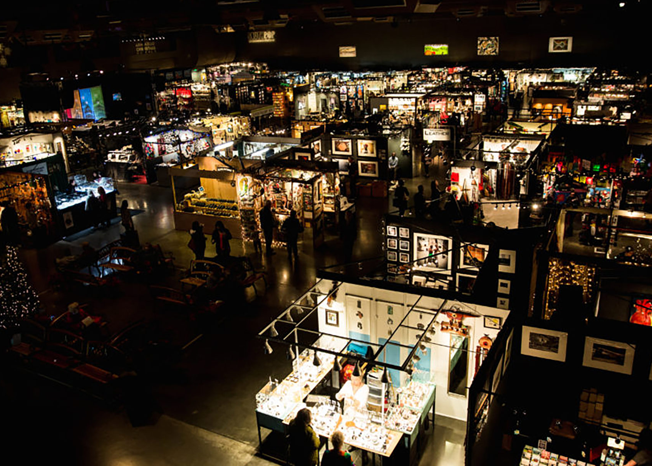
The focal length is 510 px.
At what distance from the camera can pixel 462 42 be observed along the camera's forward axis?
92.9 feet

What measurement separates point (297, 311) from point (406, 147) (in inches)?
423

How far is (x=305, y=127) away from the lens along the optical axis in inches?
769

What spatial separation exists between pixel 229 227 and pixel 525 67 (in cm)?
2076

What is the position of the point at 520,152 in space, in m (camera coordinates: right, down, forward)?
(4.90, -2.02, 13.22)

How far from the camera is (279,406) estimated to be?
20.3ft

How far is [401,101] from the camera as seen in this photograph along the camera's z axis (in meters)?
22.1

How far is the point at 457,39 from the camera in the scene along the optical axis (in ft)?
93.0

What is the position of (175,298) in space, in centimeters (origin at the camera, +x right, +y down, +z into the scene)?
(-285, 124, 961)

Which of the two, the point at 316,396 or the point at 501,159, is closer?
the point at 316,396

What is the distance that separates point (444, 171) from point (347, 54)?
53.8 feet

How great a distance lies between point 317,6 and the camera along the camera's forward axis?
27.4 feet

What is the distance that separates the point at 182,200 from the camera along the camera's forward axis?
46.1ft

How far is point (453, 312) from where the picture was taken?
6548 millimetres

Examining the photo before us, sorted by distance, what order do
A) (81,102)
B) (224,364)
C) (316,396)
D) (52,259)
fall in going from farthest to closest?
(81,102) → (52,259) → (224,364) → (316,396)

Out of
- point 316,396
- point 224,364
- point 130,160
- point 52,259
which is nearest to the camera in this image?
point 316,396

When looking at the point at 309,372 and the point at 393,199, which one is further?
the point at 393,199

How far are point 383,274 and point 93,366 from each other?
459cm

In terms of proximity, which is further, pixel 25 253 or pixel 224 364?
pixel 25 253

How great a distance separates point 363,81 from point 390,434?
2343 cm

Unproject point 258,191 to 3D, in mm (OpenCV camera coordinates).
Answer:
(-1672, -1015, 12680)

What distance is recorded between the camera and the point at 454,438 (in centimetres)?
640

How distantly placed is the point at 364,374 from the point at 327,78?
24153mm
